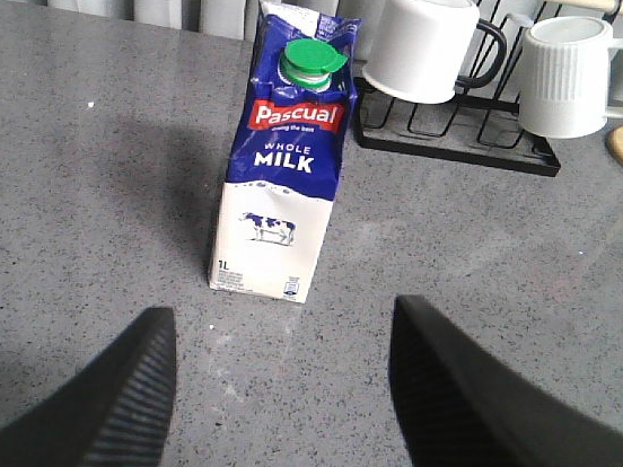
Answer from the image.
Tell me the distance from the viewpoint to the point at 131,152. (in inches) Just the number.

20.2

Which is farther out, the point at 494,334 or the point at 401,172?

point at 401,172

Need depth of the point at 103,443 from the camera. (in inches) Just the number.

3.0

